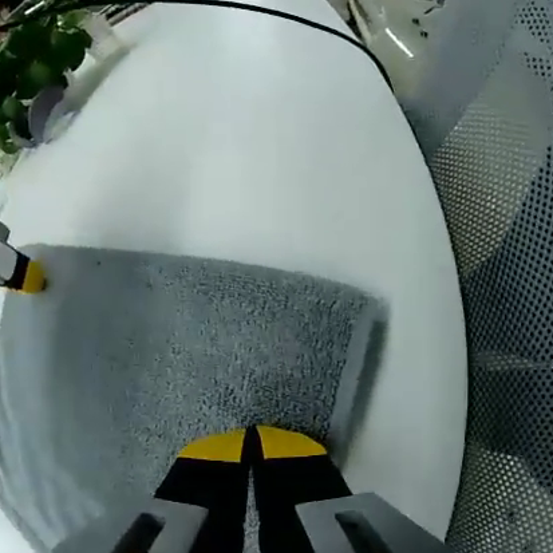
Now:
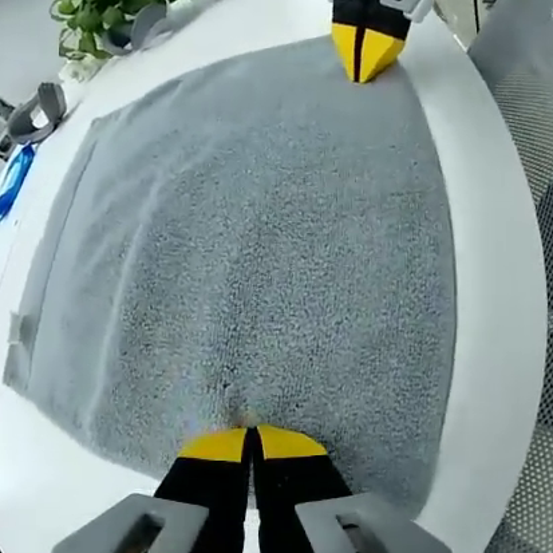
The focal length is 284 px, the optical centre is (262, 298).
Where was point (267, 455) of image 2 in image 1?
on the gripper
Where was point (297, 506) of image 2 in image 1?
on the gripper
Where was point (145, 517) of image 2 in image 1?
on the gripper
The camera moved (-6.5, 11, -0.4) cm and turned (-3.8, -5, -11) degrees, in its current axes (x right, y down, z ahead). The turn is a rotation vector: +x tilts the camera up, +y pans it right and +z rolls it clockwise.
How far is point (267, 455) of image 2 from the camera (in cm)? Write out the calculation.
In image 1: it moves with the camera, so can't triangulate
Depth by eye ≈ 8.1 cm
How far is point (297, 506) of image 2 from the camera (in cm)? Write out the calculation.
In image 1: it moves with the camera, so can't triangulate
Depth by eye ≈ 5.5 cm
